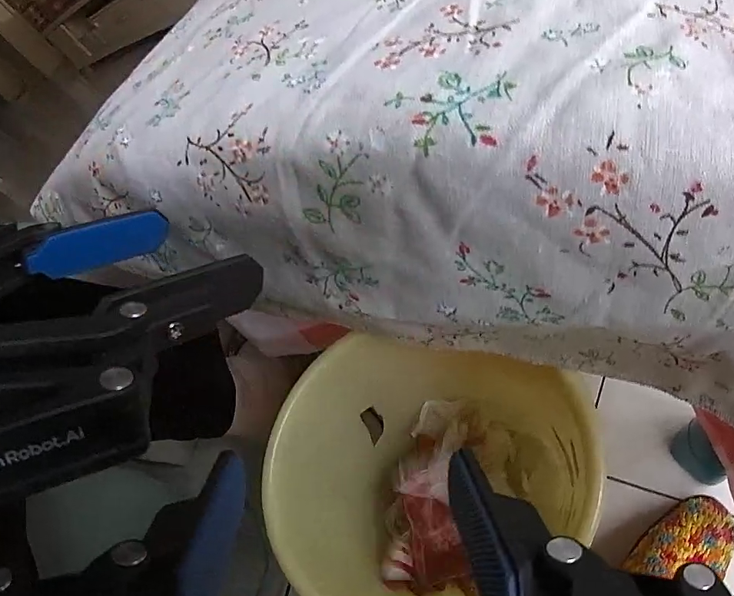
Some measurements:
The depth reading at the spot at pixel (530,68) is 0.134 m.
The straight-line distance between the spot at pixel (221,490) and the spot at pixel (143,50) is 2.376 m.
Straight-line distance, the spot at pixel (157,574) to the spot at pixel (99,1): 2.443 m.
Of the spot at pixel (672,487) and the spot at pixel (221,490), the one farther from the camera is the spot at pixel (672,487).
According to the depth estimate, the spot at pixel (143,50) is 1.850 m from the camera.
